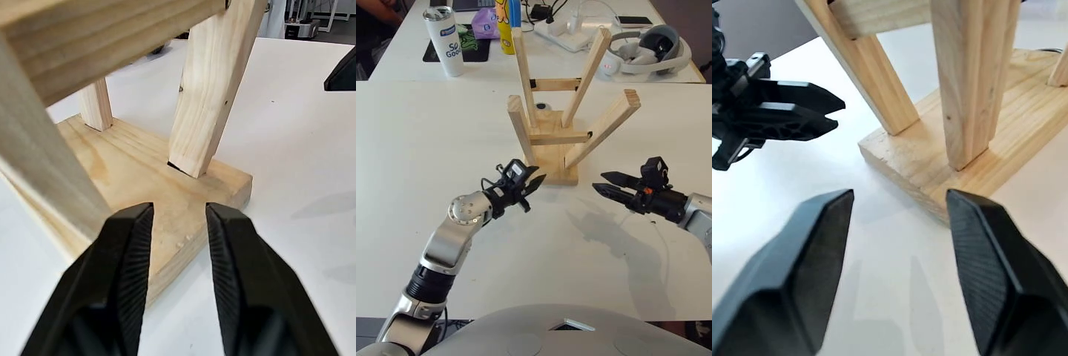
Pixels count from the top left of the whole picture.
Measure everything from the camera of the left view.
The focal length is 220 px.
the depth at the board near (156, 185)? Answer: Approx. 18.4 centimetres
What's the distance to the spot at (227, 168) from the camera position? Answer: Approx. 19.3 centimetres
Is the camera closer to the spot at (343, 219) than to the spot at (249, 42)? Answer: No
